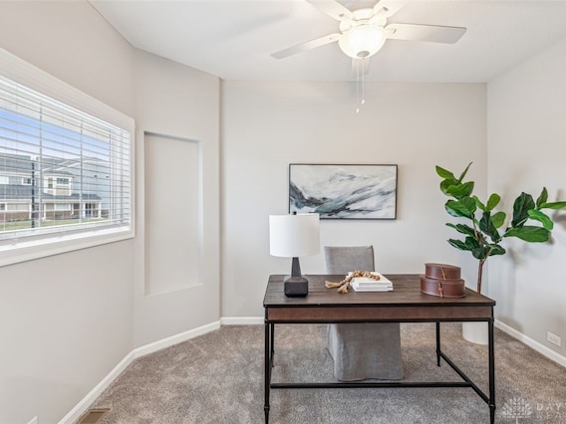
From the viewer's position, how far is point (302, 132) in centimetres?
333

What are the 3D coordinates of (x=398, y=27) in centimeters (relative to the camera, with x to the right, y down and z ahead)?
(72, -115, 171)

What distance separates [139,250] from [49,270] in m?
0.93

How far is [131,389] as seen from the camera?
218 centimetres

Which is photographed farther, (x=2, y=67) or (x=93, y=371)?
(x=93, y=371)

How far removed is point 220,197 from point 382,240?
198 cm

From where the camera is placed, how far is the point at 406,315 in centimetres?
172

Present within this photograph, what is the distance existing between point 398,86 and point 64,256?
3.62 m

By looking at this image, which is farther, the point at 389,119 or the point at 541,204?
the point at 389,119

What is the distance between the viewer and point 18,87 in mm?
1559

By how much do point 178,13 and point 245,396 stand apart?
9.52ft

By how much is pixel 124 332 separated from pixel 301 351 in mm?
1582

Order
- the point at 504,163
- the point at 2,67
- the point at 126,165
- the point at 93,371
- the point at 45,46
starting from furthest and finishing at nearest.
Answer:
the point at 504,163 → the point at 126,165 → the point at 93,371 → the point at 45,46 → the point at 2,67

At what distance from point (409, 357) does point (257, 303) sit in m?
1.69

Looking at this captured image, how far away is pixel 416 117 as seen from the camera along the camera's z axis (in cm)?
331

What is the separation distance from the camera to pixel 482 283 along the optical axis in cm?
332

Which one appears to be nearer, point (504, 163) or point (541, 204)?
point (541, 204)

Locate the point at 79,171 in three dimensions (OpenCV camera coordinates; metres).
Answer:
(-1.45, -0.29, 2.07)

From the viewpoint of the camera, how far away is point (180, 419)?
1853mm

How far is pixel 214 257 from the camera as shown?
3.19 metres

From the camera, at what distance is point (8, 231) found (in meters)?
1.53

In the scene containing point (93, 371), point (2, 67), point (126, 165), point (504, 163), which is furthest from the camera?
point (504, 163)

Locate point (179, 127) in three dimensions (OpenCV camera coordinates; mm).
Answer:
(-1052, -863, 2923)
